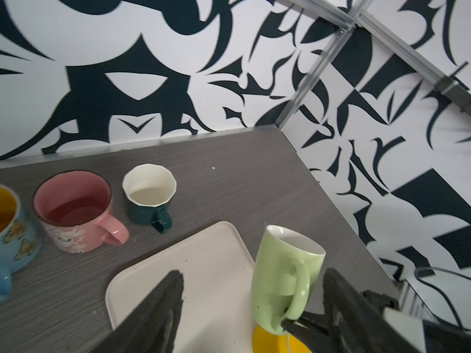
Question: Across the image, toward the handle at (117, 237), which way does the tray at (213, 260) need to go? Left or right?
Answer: left

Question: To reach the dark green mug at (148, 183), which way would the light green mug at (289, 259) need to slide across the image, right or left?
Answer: left

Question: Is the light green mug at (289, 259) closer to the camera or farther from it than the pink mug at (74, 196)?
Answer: closer

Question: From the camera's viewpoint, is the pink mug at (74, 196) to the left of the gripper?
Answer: yes

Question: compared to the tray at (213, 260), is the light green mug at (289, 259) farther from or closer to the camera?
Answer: closer

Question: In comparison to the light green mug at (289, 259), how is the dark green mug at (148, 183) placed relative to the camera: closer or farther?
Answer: farther

